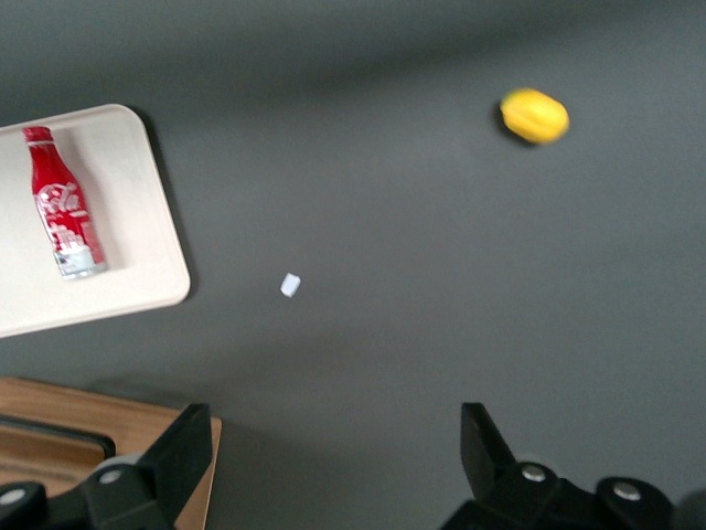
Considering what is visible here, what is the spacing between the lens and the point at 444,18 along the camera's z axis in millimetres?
517

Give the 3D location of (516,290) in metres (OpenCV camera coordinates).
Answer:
(0.222, 0.035, 0.594)

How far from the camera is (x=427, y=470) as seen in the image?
2.149ft

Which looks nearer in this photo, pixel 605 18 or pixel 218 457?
pixel 605 18

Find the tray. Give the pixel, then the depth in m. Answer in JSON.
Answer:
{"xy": [127, 220], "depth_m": 0.565}

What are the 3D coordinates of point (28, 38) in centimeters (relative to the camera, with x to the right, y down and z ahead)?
(-40.4, -27.9, 51.7)

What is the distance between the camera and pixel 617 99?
1.769 ft

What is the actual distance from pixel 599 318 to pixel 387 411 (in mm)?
334

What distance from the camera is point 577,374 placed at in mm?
623

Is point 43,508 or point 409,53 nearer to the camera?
point 43,508

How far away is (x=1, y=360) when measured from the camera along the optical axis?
60.8 centimetres

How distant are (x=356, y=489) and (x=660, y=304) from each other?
0.53 metres

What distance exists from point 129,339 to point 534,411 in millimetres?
603

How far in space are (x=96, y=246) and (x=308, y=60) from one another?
368mm

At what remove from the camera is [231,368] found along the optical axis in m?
0.61

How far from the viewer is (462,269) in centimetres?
58.6

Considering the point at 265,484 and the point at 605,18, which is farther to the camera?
the point at 265,484

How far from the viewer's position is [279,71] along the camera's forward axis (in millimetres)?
528
